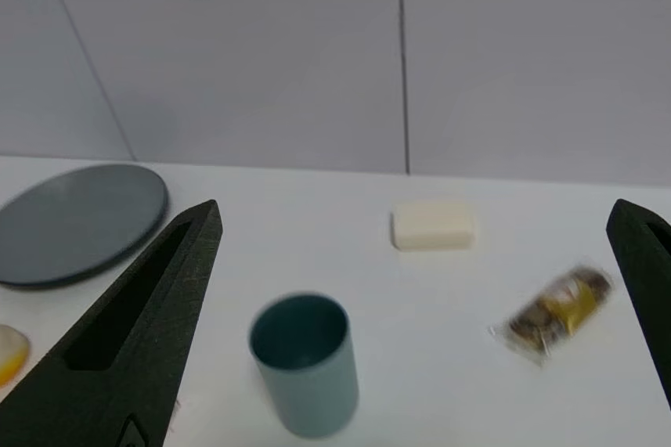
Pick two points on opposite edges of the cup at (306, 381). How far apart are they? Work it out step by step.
Real size ≈ 11.8 cm
Edge pixels: (293, 295), (315, 438)
Size in pixels = √((315 - 293)² + (438 - 295)²) = 145 px
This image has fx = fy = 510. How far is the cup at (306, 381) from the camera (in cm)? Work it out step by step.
Distance from the camera = focal length · real size / size in pixels = 510 · 11.8 / 145 = 41.5 cm
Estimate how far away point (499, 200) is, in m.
0.64
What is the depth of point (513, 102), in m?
0.59
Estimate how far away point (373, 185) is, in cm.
69.2
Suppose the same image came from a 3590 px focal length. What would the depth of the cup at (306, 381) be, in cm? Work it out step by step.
Distance from the camera = focal length · real size / size in pixels = 3590 · 11.8 / 145 = 292.2 cm
